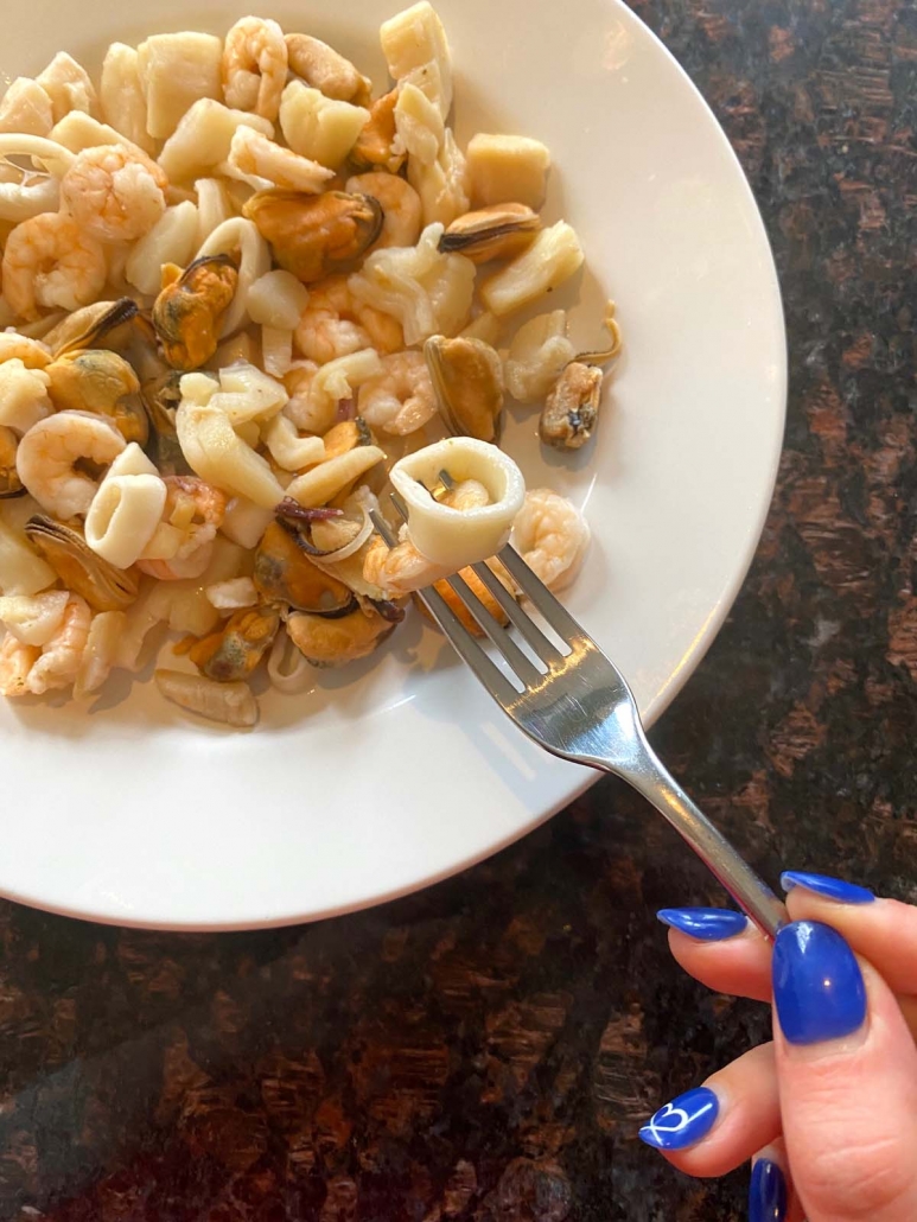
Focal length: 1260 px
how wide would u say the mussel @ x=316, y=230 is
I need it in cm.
2 centimetres.
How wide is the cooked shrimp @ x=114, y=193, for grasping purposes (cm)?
2 centimetres.
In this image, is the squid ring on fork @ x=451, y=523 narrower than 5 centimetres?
Yes.
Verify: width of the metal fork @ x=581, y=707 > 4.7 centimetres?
No.
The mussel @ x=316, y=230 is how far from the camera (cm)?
27 centimetres.
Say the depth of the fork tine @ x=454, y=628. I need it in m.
0.25 metres.
